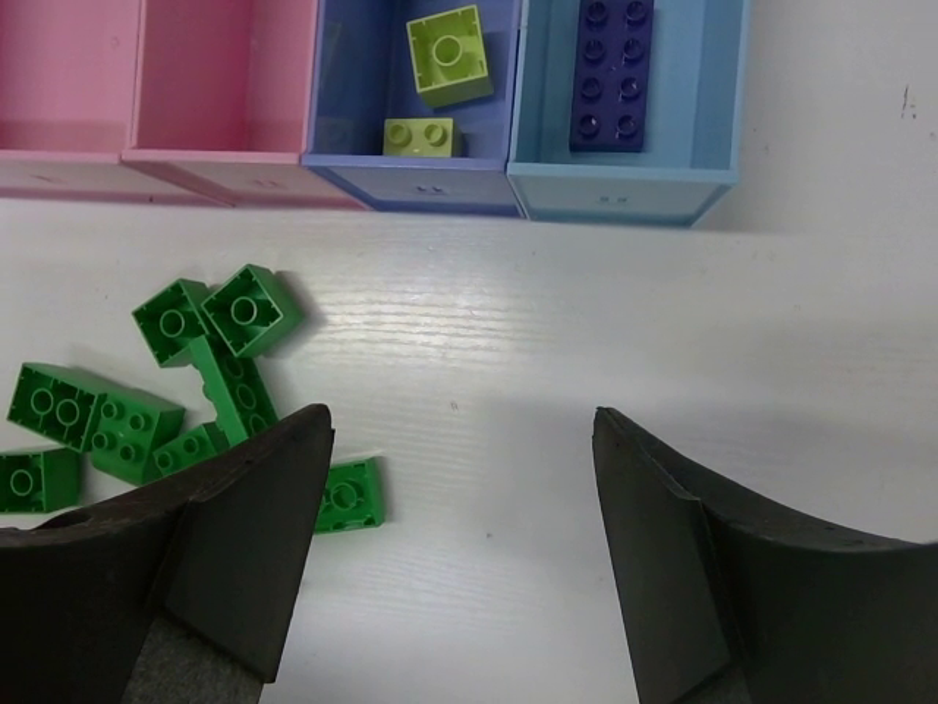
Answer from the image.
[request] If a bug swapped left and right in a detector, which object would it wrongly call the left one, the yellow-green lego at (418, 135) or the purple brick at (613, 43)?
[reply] the purple brick
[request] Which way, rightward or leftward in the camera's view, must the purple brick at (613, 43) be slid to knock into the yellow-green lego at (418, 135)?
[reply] leftward
